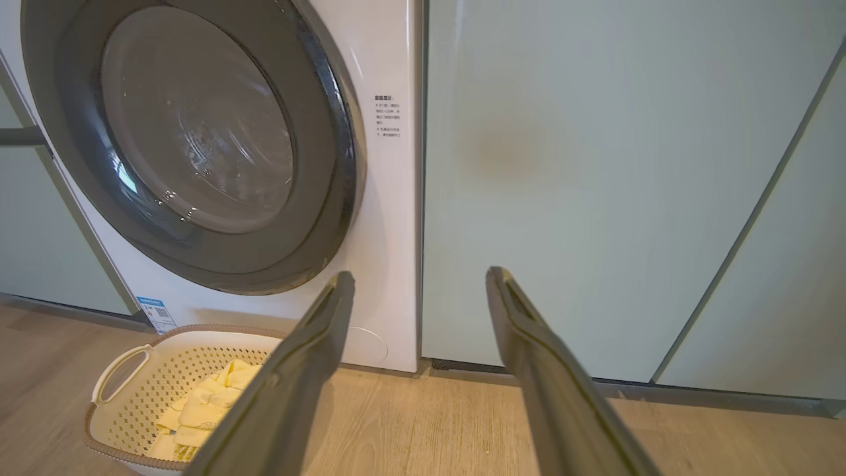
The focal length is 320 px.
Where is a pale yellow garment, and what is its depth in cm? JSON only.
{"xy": [189, 420], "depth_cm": 46.7}
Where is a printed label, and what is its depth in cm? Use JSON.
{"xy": [388, 116], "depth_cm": 37.8}
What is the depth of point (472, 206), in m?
0.427
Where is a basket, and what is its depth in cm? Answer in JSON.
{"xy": [189, 352], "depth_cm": 58.4}
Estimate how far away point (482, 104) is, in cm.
36.0
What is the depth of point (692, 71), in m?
0.315
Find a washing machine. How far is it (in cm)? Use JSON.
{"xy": [225, 108], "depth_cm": 42.4}
